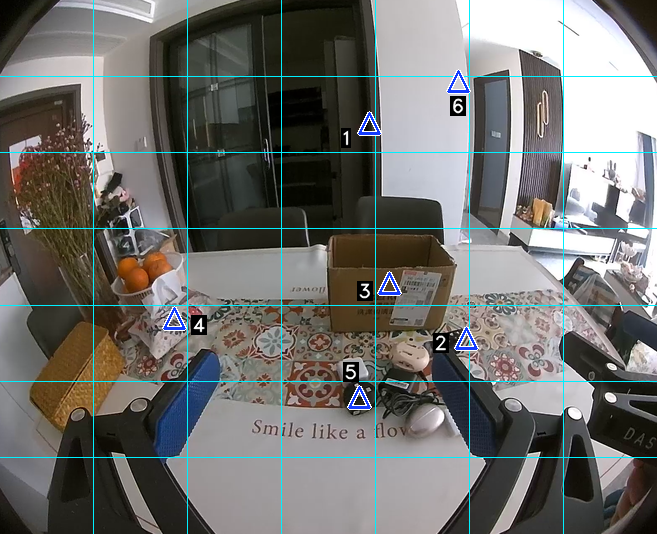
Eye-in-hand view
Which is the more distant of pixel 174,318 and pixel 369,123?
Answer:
pixel 369,123
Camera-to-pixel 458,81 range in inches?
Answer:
46.4 inches
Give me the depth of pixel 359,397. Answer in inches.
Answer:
14.0 inches
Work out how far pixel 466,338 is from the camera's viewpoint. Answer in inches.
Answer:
18.6 inches
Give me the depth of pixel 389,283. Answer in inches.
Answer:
17.6 inches
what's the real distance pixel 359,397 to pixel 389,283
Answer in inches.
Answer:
7.9 inches
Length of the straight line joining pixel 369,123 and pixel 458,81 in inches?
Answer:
27.6 inches
